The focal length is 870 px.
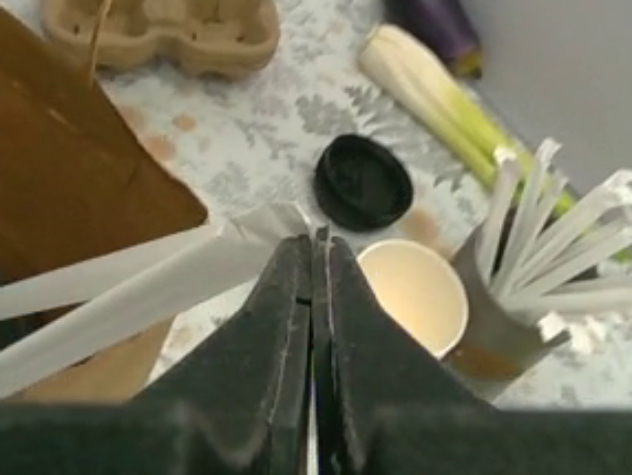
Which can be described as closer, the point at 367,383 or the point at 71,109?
the point at 367,383

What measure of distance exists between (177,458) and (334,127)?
2.706 feet

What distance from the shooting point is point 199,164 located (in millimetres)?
783

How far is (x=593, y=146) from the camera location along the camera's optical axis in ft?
2.90

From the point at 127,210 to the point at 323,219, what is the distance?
0.37 meters

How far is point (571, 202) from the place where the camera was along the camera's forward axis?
0.87 metres

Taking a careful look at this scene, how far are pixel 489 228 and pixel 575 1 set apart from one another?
324 mm

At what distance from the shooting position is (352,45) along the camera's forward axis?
920mm

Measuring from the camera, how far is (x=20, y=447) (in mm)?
34

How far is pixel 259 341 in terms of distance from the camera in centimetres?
9.9

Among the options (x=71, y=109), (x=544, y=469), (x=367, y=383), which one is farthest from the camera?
(x=71, y=109)

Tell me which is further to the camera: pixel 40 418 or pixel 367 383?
pixel 367 383

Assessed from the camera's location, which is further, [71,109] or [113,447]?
[71,109]

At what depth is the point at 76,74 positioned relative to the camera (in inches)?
15.71

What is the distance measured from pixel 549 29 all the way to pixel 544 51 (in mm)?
25

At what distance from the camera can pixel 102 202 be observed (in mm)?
445

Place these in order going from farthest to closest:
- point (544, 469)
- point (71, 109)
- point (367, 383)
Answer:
1. point (71, 109)
2. point (367, 383)
3. point (544, 469)

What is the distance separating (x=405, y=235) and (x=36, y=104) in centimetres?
45.2

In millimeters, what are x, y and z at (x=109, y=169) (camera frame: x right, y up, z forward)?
(-100, 34, 422)

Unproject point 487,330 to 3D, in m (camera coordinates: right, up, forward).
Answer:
(0.123, -0.065, 0.633)

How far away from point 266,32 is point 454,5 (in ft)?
0.76

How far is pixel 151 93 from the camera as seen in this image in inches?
31.70

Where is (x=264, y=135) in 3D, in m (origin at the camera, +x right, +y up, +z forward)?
(-0.049, 0.097, 0.821)
